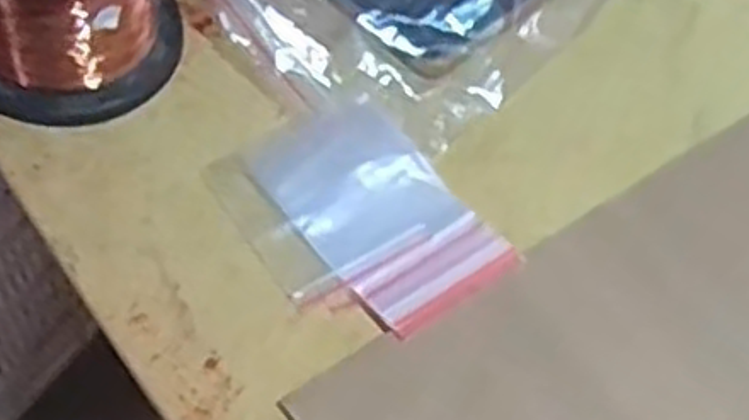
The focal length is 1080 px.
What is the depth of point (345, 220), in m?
0.425
